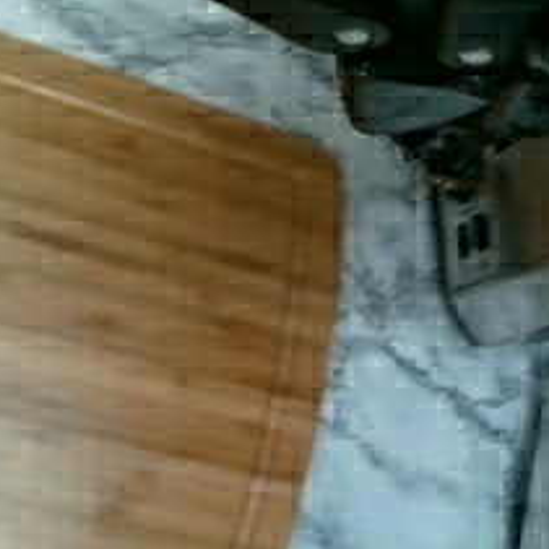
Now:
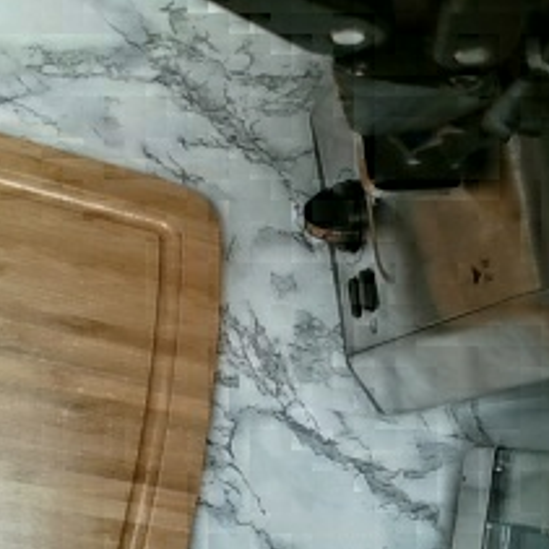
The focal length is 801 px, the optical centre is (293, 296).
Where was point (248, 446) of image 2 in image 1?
[357, 371]
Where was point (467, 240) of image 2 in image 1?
out of view
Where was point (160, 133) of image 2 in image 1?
[286, 98]
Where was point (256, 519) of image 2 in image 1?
[361, 434]
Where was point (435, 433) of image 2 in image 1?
[512, 369]
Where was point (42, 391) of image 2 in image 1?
[197, 311]
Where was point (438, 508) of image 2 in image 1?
[514, 433]
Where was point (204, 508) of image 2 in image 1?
[320, 422]
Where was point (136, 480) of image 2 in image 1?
[271, 391]
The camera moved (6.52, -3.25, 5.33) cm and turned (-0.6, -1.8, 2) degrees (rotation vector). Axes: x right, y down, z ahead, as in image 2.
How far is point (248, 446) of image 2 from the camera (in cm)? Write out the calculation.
Same point in image 1: (357, 371)
Lens distortion: small
With the camera's turn undone = (357, 371) rotated by (0.6, 1.8, -2) degrees = (385, 360)
Disparity in x = 385 - 248 = 137 px
Pixels from centre = 385 - 293 = 92 px
Depth = (focal length × move right - pixels from centre × move ahead) / disparity = (801 × 6.52 - 92 × 5.33) / 137 = (5222.52 - 490.36) / 137 = 4732.16 / 137 = 34.5 cm
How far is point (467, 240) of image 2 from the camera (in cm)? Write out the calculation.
Same point in image 1: out of view, so can't triangulate
Estimated depth ≈ 22.9 cm
